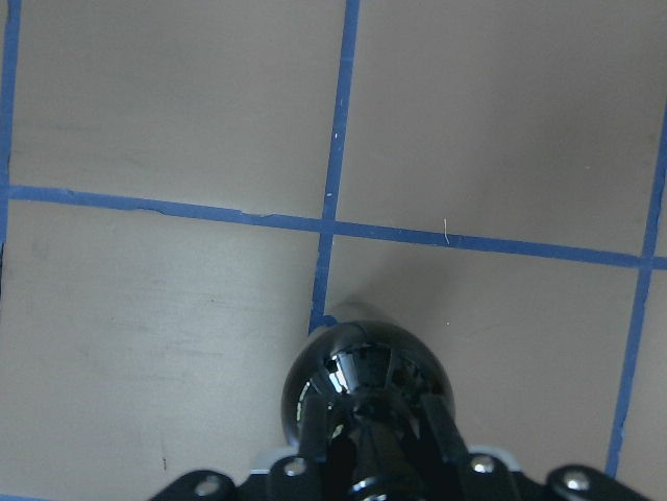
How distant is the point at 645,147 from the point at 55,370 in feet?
1.552

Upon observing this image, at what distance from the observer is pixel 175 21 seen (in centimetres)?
34.7

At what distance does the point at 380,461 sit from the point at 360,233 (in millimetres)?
242

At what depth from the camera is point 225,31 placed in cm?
34.8

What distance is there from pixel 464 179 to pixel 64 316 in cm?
31.7

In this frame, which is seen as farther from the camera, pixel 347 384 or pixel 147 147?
pixel 147 147

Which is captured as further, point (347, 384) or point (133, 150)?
point (133, 150)

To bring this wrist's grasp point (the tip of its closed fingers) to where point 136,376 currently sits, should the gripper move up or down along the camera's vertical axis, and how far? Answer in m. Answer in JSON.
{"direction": "down", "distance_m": 0.038}

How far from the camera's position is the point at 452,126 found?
354mm

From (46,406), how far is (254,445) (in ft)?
0.531

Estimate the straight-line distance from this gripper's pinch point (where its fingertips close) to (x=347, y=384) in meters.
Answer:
0.028

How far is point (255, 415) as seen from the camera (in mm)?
369

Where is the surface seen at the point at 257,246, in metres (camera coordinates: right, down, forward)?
(-0.060, -0.002, 0.359)

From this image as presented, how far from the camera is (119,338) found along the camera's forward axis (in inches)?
14.32

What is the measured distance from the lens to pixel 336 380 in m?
0.192

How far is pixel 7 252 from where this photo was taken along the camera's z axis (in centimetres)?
35.8

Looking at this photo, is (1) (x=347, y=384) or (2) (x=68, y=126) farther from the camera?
(2) (x=68, y=126)

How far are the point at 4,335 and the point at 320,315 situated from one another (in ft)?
0.785

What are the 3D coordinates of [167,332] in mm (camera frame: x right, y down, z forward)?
(-129, 62, 364)

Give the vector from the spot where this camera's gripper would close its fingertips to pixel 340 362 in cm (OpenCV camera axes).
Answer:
(-1.1, -1.2, 3.8)

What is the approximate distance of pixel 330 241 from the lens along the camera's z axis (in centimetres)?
35.9

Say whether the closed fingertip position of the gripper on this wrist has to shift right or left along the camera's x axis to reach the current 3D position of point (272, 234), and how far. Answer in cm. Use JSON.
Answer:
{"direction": "left", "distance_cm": 6.1}

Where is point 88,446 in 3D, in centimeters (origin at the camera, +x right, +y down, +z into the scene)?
(-19.2, 15.1, 37.0)

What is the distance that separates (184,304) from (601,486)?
1.020 feet

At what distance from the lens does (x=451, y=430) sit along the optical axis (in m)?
0.134
